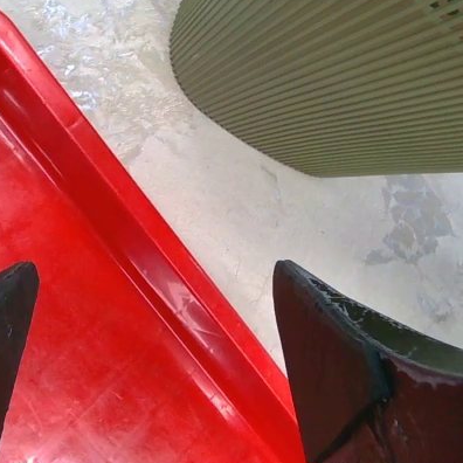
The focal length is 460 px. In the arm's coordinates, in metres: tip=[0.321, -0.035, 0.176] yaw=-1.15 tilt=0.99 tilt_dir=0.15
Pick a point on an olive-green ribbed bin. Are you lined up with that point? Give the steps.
Olive-green ribbed bin: pixel (356, 41)
Spot straight below the gripper: (68, 257)
Gap right in the image ≈ 0.095 m
Gap up in the image ≈ 0.098 m
Image right, in the arm's axes = (cos(yaw), sin(yaw)) = (cos(-1.15), sin(-1.15)) = (0.408, -0.913)
Image up, in the arm's axes = (-sin(yaw), cos(yaw)) = (0.913, 0.408)
Move = gap right × image right + gap up × image up = 0.095 × (0.408, -0.913) + 0.098 × (0.913, 0.408) = (0.128, -0.047) m
Target = tip + move = (0.321, -0.035) + (0.128, -0.047) = (0.449, -0.082) m
Length of the move = √(0.128² + (-0.047)²) = 0.136 m
Lined up (within 0.02 m)? 0.136 ≥ 0.02, so no
